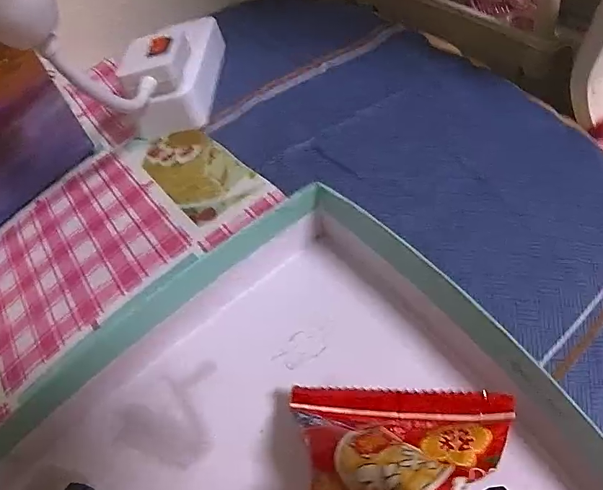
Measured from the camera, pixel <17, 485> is 145 mm away.
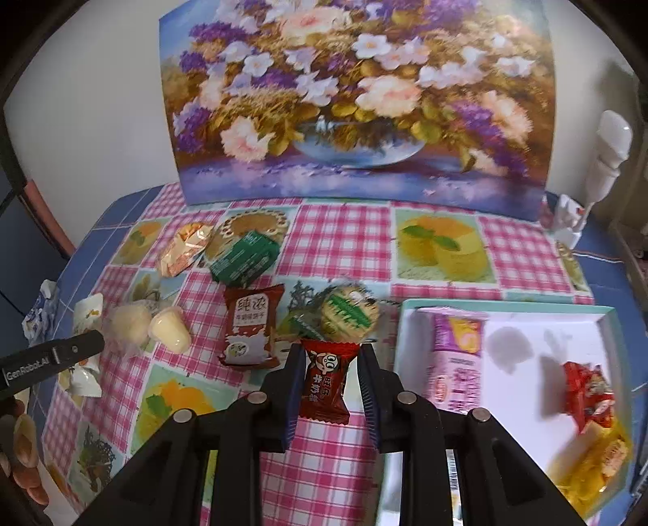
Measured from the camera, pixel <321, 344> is 120 mm away.
